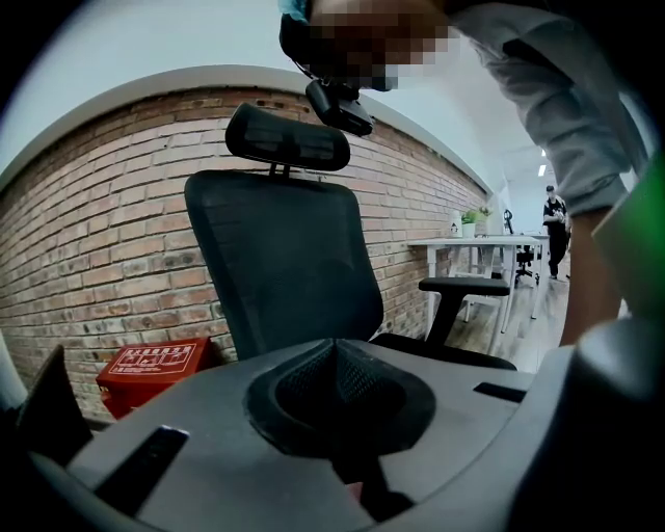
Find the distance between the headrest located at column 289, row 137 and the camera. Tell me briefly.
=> About 41.4 cm from the camera.
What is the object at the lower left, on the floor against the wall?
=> It is a red box with white markings on it.
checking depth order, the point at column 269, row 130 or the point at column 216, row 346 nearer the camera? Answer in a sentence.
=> The point at column 269, row 130 is nearer.
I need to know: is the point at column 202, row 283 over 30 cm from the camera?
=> yes
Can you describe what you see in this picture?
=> A wide-angle view of an office shows a black chair in front of a brick wall, with a person's arm reaching in from the upper right and a white table further back.
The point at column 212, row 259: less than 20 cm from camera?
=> no
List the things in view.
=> Office chair, brick wall, red box, white table, green plants, a person's arm, a person in the background
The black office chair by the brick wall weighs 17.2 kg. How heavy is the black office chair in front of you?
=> The black office chair weighs 17.2 kg.
